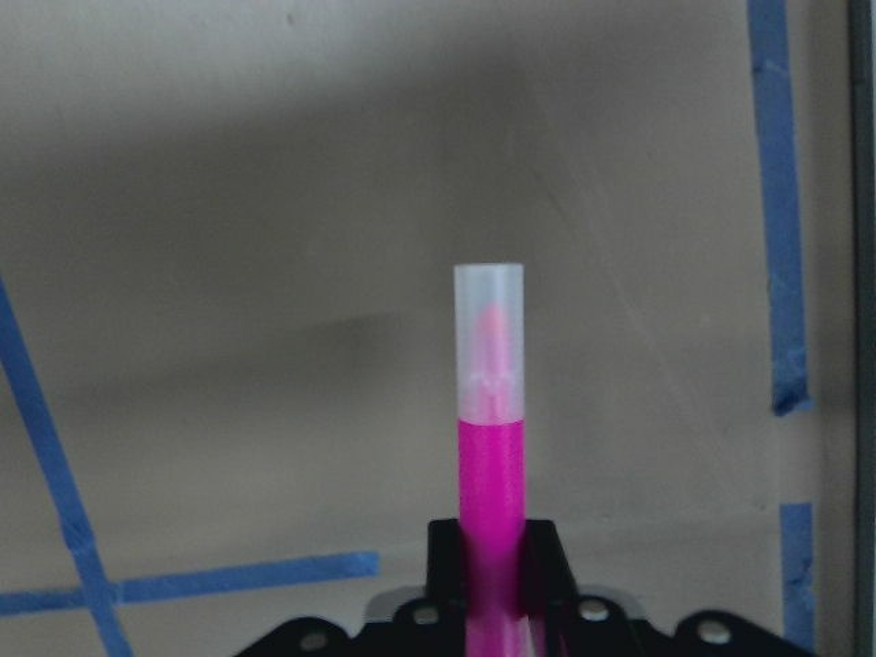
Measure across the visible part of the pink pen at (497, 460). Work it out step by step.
Actual span ≈ 1.4 cm
Edge pixels: (460, 461), (523, 460)
Span in pixels = √((523 - 460)² + (461 - 460)²) = 63 px
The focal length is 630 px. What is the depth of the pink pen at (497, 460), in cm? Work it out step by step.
Distance from the camera = focal length · actual span / span in pixels = 630 · 1.4 / 63 = 14.0 cm
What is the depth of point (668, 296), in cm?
19.0
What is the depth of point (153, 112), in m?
0.185
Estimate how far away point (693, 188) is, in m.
0.182
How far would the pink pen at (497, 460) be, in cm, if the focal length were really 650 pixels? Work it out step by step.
Distance from the camera = focal length · actual span / span in pixels = 650 · 1.4 / 63 = 14.4 cm
